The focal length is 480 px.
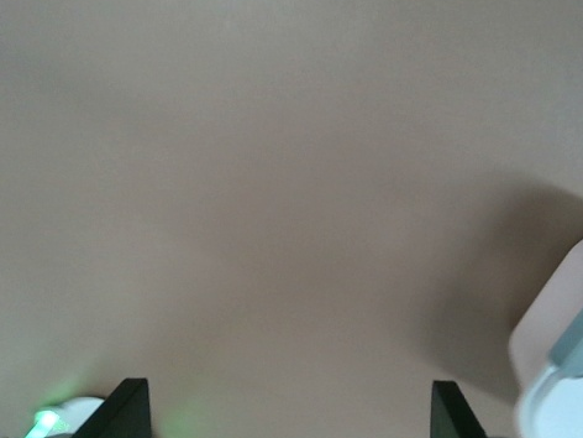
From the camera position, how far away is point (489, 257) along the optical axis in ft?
1.763

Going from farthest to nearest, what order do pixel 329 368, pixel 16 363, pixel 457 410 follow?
pixel 16 363 > pixel 329 368 > pixel 457 410

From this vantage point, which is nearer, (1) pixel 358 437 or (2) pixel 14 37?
(2) pixel 14 37

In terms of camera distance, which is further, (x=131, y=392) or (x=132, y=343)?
(x=132, y=343)

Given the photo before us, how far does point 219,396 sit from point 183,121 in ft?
1.201

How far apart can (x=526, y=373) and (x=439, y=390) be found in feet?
1.335

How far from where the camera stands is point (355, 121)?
20.45 inches

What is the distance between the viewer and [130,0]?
0.523 m

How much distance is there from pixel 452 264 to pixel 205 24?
38.2 cm

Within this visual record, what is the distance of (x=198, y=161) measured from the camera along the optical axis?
56.2 cm

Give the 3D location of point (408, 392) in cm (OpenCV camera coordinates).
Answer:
(15.1, 22.4, 60.5)

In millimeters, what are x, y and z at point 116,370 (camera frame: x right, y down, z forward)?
(-239, 208, 667)

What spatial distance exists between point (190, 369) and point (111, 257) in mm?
180

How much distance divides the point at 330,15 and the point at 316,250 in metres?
0.259

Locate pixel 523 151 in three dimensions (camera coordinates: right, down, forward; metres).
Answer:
(0.249, -0.072, 0.499)

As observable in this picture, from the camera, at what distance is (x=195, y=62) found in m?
0.530

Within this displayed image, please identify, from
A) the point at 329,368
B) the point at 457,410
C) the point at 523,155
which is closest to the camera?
the point at 457,410

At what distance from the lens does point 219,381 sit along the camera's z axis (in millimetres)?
646

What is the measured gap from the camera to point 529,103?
484mm

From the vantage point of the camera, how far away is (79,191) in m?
0.597

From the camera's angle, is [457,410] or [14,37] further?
[14,37]

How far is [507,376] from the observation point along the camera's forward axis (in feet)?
1.890

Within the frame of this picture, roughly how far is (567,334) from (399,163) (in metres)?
0.238
